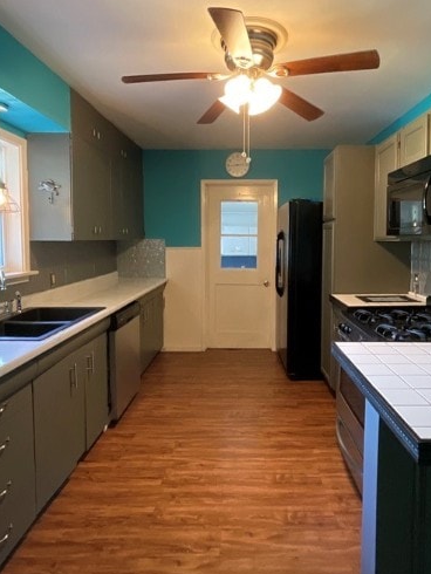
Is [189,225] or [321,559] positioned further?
[189,225]

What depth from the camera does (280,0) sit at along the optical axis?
1.65 m

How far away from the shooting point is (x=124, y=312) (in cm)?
318

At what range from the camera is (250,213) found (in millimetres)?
4758

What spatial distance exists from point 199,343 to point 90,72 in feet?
10.6

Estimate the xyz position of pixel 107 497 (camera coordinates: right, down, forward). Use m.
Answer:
(-0.58, 1.12, 2.21)

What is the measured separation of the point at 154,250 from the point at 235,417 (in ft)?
8.01

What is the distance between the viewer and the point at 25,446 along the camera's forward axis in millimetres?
1853

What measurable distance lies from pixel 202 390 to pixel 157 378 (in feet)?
1.81

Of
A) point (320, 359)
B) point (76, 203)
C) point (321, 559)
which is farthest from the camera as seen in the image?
point (320, 359)

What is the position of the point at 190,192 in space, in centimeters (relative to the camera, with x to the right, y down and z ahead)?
(-30, -117, 469)

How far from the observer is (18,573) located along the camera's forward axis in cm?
174

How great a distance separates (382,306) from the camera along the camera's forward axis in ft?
8.82

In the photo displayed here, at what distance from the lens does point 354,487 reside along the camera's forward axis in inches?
86.9

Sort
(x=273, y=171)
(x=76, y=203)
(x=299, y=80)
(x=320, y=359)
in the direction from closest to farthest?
(x=299, y=80) → (x=76, y=203) → (x=320, y=359) → (x=273, y=171)

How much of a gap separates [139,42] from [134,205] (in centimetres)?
237

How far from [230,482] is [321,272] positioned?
2.11 m

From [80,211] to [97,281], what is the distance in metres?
1.22

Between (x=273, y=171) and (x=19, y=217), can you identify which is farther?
(x=273, y=171)

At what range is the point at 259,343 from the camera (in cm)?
494

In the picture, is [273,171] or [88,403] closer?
[88,403]

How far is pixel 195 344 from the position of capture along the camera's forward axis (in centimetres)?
489

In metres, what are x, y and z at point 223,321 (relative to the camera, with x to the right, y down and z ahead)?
(0.11, 0.42, 4.96)
